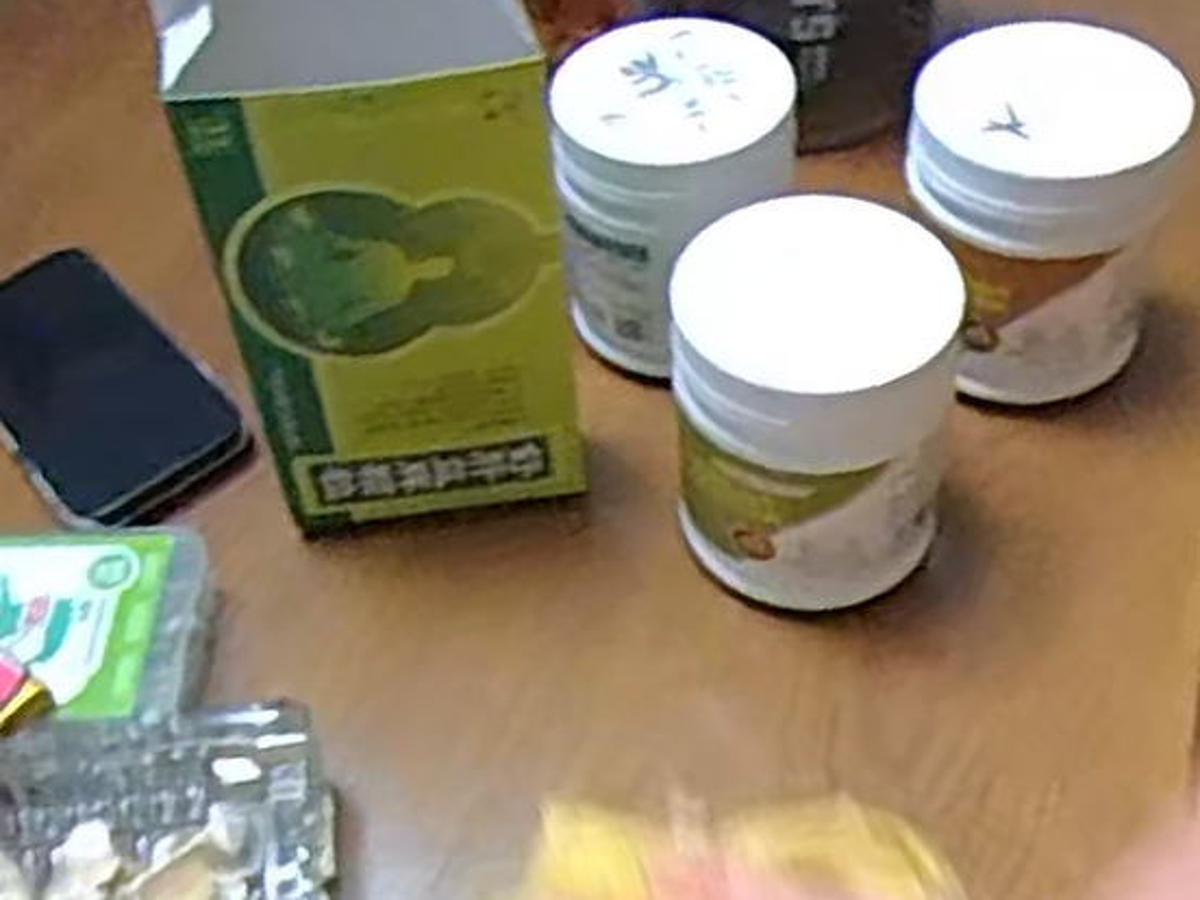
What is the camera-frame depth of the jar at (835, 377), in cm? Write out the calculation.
Edge pixels: (816, 193), (816, 613)
Physical size parallel to the image plane ≈ 14.1 cm
Apparent size = 613 - 193 = 420 px
Focal length ≈ 1480 px
Distance from the camera = focal length × physical size / apparent size = 1480 × 14.1 / 420 = 49.7 cm
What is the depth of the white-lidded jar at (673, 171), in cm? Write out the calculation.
Edge pixels: (666, 17), (666, 381)
Physical size parallel to the image plane ≈ 14.3 cm
Apparent size = 381 - 17 = 364 px
Distance from the camera = focal length × physical size / apparent size = 1480 × 14.3 / 364 = 58.1 cm
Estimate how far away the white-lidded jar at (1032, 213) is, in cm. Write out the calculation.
Edge pixels: (1049, 19), (1049, 404)
Physical size parallel to the image plane ≈ 14.2 cm
Apparent size = 404 - 19 = 385 px
Distance from the camera = focal length × physical size / apparent size = 1480 × 14.2 / 385 = 54.6 cm
